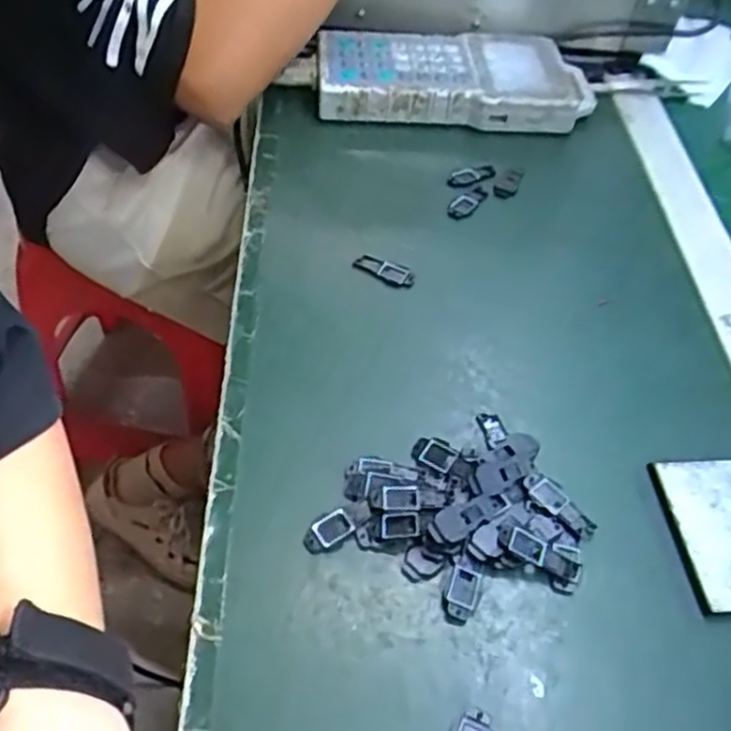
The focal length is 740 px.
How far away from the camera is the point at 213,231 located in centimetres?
76.8

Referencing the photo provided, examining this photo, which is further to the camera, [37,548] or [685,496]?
[685,496]

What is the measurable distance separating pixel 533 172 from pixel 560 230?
0.055 m

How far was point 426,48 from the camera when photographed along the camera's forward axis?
58.6 centimetres

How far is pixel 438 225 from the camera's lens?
51.7 centimetres

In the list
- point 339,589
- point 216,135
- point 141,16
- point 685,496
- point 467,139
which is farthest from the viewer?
point 216,135

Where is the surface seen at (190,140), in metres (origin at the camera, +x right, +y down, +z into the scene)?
(-0.186, -0.240, 0.790)

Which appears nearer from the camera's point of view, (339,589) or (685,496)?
(339,589)

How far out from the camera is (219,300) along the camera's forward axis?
80.9 cm

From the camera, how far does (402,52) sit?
0.599 m

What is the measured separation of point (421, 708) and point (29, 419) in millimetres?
208

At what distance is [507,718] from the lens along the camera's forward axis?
0.309 metres

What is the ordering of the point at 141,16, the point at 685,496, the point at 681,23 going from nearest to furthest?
the point at 685,496 < the point at 141,16 < the point at 681,23

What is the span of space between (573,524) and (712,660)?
0.083 meters

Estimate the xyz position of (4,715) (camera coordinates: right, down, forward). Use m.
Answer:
(-0.113, 0.109, 0.232)

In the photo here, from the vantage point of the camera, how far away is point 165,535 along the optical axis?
1.003 m

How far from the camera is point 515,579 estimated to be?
346mm

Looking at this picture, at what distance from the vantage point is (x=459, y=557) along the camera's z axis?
1.135 ft

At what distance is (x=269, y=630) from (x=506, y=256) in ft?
0.989

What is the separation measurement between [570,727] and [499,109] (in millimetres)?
426

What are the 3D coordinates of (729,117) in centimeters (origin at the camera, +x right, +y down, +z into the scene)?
(30.2, -20.6, 61.5)

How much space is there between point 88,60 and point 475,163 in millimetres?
290

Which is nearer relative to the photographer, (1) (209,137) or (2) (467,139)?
(2) (467,139)
